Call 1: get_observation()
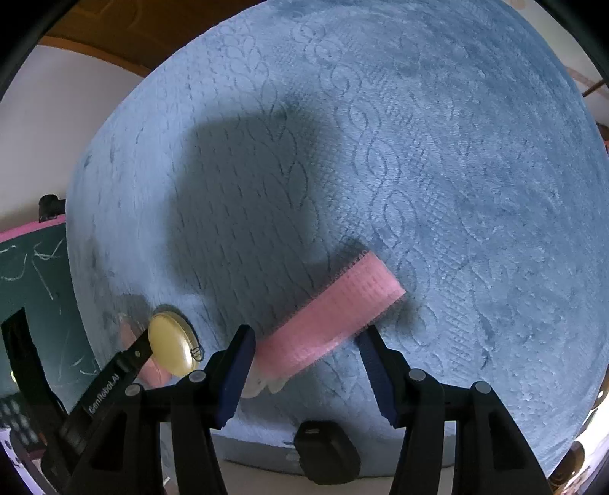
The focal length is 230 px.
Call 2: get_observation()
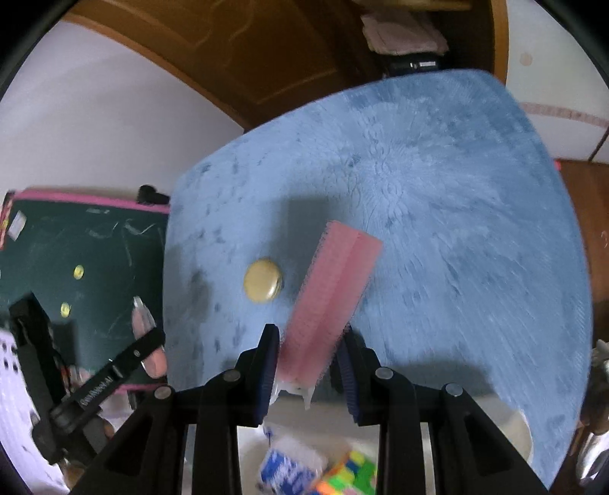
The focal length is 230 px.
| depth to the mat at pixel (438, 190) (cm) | 19 |
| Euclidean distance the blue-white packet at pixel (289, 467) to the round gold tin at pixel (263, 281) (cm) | 20 |
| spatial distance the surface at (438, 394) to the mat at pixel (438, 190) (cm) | 19 |
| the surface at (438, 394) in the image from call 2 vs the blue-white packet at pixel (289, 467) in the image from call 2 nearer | surface at (438, 394) in the image from call 2 |
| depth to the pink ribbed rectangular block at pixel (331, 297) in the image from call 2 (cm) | 10 |
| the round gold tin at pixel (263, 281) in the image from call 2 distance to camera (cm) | 25 |
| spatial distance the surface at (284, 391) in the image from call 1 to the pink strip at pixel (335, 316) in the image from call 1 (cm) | 7 |
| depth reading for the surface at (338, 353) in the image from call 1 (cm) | 12 |
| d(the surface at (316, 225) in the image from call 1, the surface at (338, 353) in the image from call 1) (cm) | 7 |
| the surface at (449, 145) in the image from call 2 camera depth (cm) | 19 |
